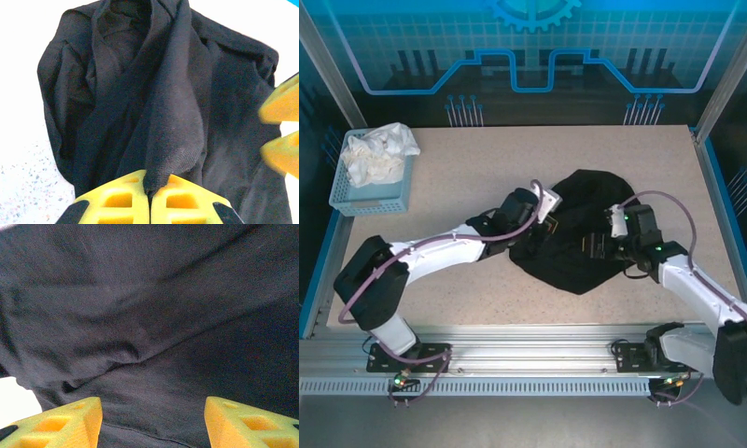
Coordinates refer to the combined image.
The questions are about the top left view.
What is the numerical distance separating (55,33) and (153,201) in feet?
0.98

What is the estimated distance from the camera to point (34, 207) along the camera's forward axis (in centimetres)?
19.1

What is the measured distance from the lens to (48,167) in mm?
208

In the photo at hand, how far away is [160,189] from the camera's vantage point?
0.235ft

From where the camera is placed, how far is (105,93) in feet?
0.72

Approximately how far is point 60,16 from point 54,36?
0.05 meters

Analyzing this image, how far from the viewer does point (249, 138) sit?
0.775 ft

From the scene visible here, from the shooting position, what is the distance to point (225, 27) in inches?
12.10

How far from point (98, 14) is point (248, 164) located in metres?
0.26

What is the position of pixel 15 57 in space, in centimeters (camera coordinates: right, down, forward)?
(-18.8, -7.6, 26.2)

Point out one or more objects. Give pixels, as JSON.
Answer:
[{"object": "t-shirt", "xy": [175, 116]}]

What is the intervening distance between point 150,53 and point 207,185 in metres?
0.16

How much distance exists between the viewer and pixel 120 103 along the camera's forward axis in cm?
21.5

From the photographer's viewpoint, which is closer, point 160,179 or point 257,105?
point 160,179

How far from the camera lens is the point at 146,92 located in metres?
0.22

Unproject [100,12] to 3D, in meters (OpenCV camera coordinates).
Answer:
(-0.064, -0.130, 0.247)

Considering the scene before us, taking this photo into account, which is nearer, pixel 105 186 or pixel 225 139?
pixel 105 186

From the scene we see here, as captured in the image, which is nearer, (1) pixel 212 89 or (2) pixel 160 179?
(2) pixel 160 179
